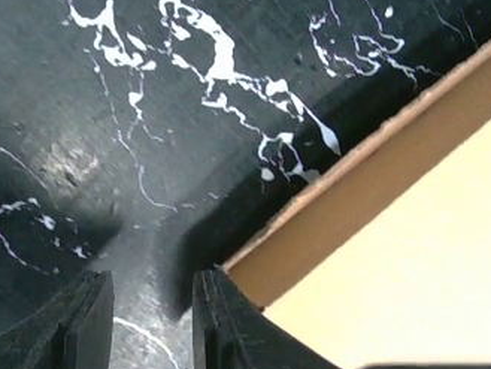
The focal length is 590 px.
From the end effector fingertips to the box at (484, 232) it is 11.7 cm.
